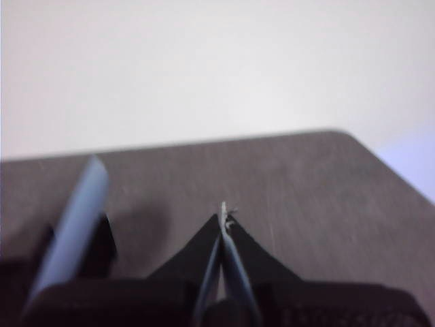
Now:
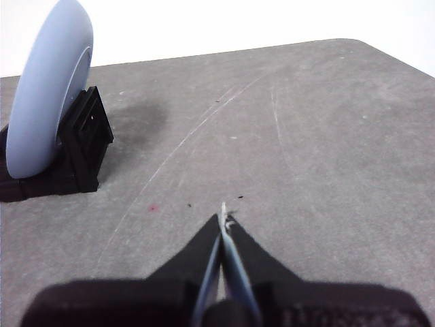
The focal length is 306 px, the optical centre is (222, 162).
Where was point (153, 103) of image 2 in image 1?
[158, 208]
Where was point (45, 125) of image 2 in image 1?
hidden
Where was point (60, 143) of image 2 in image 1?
hidden
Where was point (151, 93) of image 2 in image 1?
[155, 193]
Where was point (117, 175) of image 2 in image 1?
hidden
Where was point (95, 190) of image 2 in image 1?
out of view
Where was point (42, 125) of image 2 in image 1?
hidden
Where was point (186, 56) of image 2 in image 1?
[188, 143]
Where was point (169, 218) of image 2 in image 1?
out of view
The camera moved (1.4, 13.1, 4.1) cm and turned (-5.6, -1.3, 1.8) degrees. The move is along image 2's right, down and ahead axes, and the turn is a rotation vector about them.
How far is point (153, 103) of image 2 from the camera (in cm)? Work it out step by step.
Match in image 1: (158, 208)
Lens distortion: small
Without the rotation = (158, 208) rotated by (5.6, 1.3, -1.8) degrees = (167, 179)
Parallax in y = 179 − 103 = 76 px
Pixels from centre = 179 − 162 = 17 px
Depth = (focal length × move down − pixels from centre × move ahead) ÷ parallax = (306 × 13.1 − 17 × 4.1) ÷ 76 = (4008.6 − 69.7) ÷ 76 = 3938.9 ÷ 76 = 51.8 cm
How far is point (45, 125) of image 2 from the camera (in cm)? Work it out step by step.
Match in image 1: hidden, so can't triangulate
Estimated depth ≈ 26.9 cm
